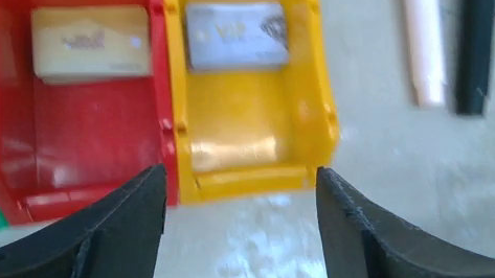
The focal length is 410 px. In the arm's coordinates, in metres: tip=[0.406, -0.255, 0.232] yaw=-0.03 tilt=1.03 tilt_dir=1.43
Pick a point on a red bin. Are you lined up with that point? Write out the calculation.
Red bin: pixel (61, 145)
Where the gripper would land, going straight down: (205, 177)
Error right in the picture ≈ -0.116 m
Error up in the picture ≈ 0.025 m
Picture right, in the arm's axes = (cos(yaw), sin(yaw)) = (cos(-0.03), sin(-0.03)) = (1.000, -0.030)
Picture up, in the arm's axes = (-sin(yaw), cos(yaw)) = (0.030, 1.000)
Move = error right · picture right + error up · picture up = -0.116 · (1.000, -0.030) + 0.025 · (0.030, 1.000) = (-0.115, 0.028) m
Goal = tip + move = (0.406, -0.255) + (-0.115, 0.028) = (0.291, -0.227) m
Length of the move = √((-0.115)² + 0.028²) = 0.118 m
Lined up (within 0.02 m)? 0.118 ≥ 0.02, so no
